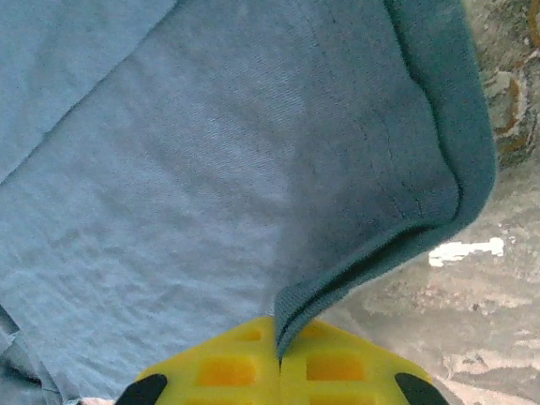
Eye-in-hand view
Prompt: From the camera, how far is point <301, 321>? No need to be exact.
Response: about 82 mm

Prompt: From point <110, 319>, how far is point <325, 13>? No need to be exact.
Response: about 226 mm

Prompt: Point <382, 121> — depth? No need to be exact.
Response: about 90 mm

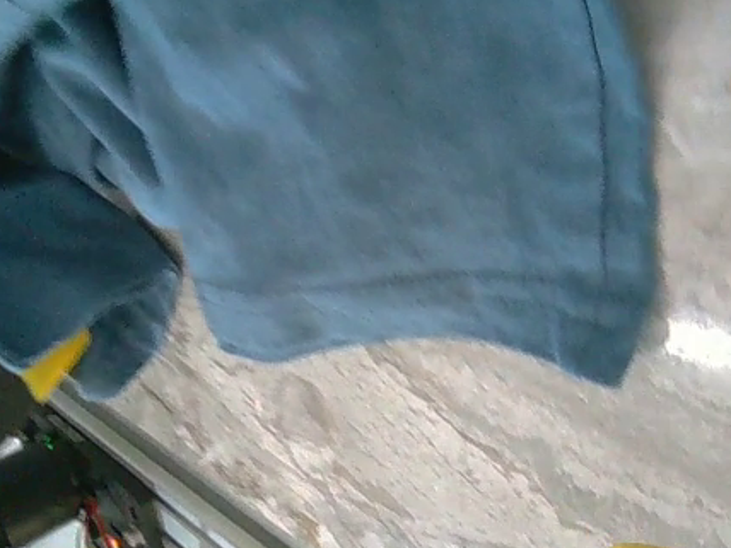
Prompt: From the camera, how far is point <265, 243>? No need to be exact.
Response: about 170 mm

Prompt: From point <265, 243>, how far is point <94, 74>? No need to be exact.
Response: about 63 mm

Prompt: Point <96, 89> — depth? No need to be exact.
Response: about 183 mm

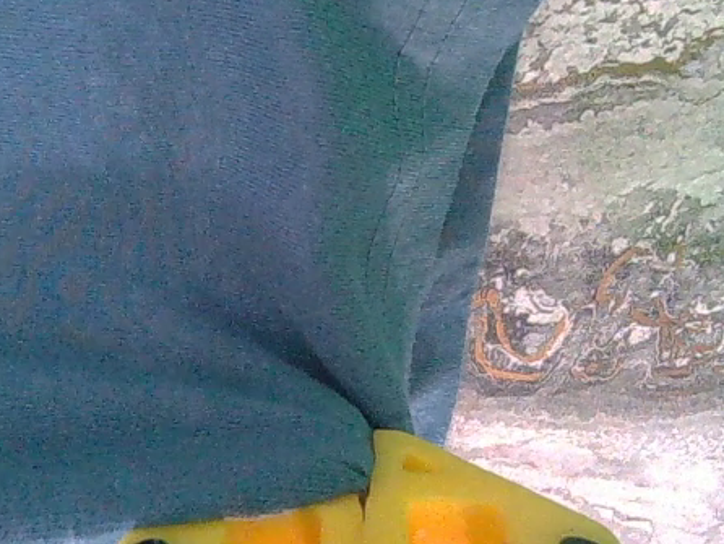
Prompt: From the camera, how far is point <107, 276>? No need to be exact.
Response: about 96 mm

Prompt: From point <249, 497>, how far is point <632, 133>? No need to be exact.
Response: about 89 mm

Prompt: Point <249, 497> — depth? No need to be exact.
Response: about 74 mm

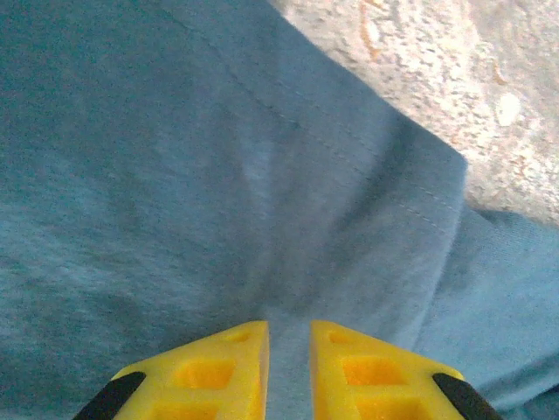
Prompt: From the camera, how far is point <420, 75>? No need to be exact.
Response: about 98 mm

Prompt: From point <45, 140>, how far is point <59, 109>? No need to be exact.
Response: about 7 mm

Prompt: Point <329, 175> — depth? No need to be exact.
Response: about 93 mm

